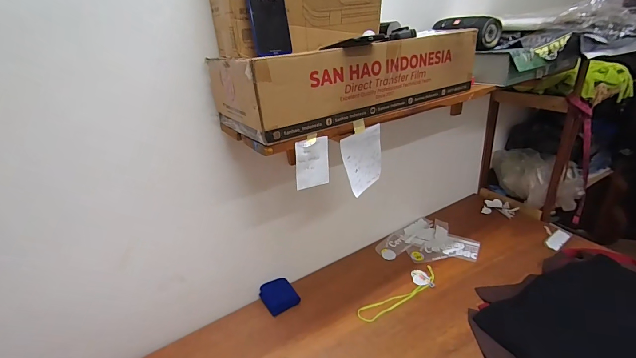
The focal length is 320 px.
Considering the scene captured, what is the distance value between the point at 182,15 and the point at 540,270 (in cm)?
139.0

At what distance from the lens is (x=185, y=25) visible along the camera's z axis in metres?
0.808

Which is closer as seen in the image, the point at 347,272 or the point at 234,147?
the point at 234,147

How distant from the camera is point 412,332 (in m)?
0.960

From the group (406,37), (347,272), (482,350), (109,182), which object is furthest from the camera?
(347,272)

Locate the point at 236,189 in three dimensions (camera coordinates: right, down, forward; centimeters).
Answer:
(-27.0, 3.4, 105.3)

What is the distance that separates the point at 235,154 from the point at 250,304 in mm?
535

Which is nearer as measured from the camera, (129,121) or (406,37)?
(406,37)

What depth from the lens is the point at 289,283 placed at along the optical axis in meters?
1.179

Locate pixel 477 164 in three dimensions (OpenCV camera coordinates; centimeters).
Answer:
(80.9, -7.5, 161.7)

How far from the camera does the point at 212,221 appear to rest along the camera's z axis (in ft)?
3.376

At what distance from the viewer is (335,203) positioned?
3.971 ft

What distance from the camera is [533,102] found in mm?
1349

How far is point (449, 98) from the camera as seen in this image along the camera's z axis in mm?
850

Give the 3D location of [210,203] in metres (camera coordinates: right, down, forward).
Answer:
(-0.342, 0.077, 1.014)

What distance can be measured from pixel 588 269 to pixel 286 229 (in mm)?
916

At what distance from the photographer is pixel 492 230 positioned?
4.545ft

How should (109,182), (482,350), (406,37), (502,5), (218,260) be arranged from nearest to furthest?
1. (406,37)
2. (109,182)
3. (482,350)
4. (218,260)
5. (502,5)

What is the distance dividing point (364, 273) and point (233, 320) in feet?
1.604

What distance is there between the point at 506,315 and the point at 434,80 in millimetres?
710

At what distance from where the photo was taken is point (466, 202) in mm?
1595

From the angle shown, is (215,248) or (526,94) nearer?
(215,248)

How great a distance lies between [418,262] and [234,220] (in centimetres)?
72.1
